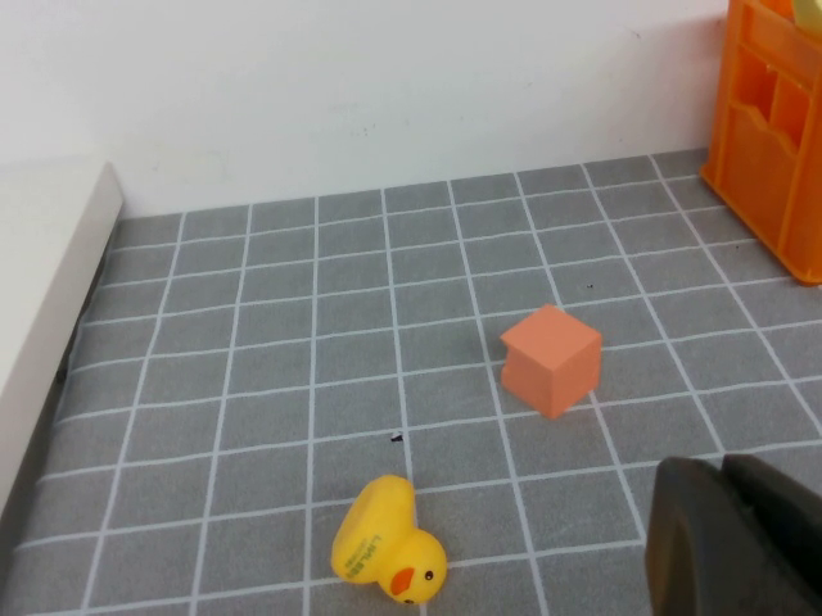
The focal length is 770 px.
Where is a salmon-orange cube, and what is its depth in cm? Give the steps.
Location: (554, 361)
Edges: (522, 401), (576, 320)
Span in the image = sqrt((576 - 522)^2 + (401 - 320)^2) = 97 px
Real span: about 5.1 cm
Depth = focal length * real span / span in the image = 770 * 5.1 / 97 = 40.5 cm
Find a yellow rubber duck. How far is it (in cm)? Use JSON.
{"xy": [387, 555], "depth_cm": 30.6}
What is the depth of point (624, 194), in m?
0.549
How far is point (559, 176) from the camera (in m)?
0.575
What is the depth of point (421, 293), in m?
0.487
